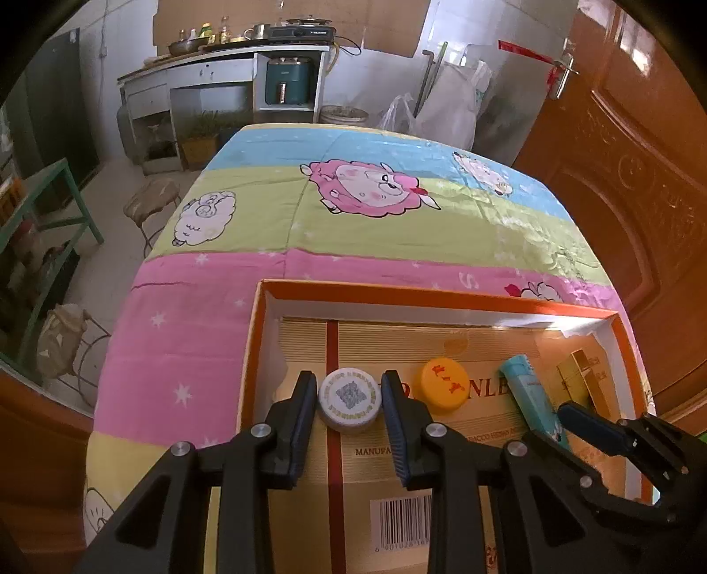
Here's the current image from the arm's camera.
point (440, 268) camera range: 19.2 centimeters.
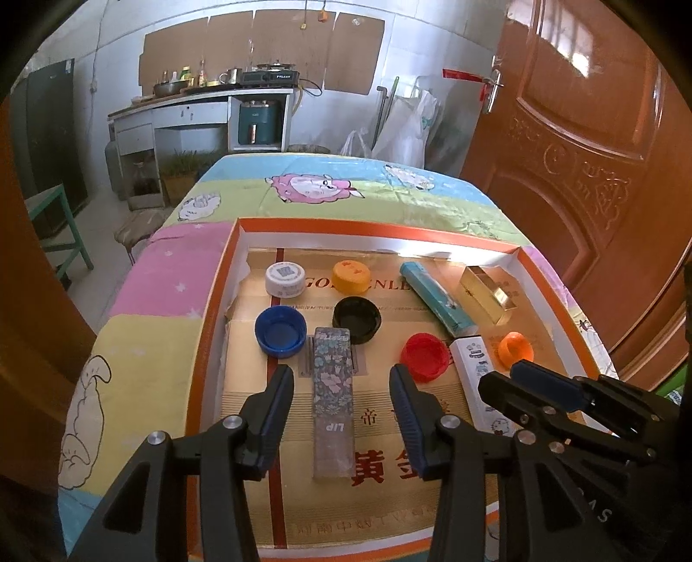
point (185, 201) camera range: 27.8 centimeters.
